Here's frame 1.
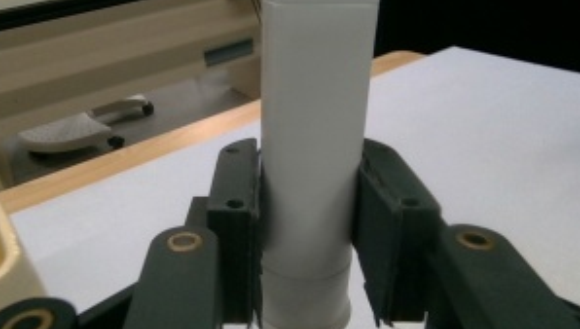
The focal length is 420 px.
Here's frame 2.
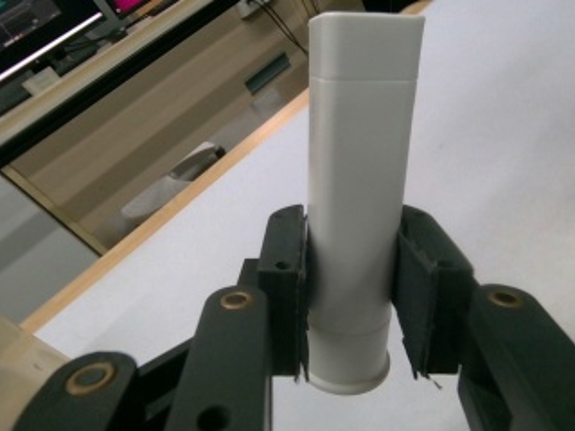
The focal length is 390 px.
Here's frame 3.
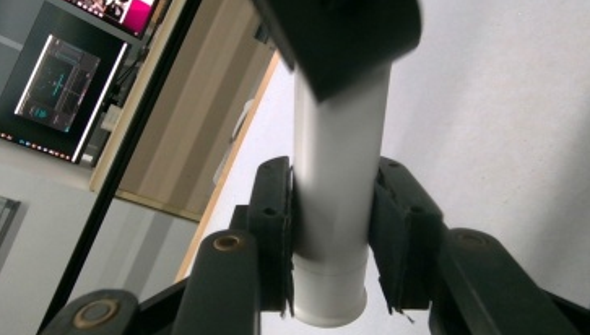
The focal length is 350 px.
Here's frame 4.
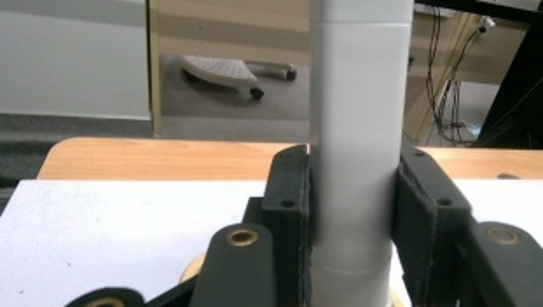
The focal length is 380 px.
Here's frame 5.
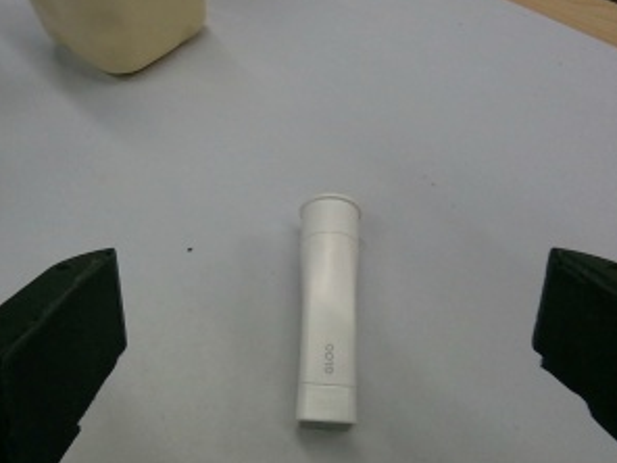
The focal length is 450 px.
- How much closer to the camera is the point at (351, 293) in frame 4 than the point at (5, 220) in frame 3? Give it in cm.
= 103.9
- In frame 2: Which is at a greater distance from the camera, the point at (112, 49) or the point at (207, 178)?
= point at (112, 49)
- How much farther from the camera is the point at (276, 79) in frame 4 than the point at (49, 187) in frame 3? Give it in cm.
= 85.8
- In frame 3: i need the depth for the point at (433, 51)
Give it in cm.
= 21.8
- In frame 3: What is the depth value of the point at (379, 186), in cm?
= 9.0
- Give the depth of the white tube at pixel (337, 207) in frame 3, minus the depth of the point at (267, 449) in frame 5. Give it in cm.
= -6.7
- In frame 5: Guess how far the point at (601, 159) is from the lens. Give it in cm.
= 23.7
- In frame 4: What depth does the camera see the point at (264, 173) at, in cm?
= 41.0
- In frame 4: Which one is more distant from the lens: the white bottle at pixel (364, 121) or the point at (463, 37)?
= point at (463, 37)
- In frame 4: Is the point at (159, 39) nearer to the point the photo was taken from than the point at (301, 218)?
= No
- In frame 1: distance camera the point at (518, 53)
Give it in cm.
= 136.9
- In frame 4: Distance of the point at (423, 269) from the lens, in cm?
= 7.6
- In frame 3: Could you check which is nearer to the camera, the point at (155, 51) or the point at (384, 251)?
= point at (384, 251)
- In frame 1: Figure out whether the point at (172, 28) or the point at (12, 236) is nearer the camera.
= point at (12, 236)
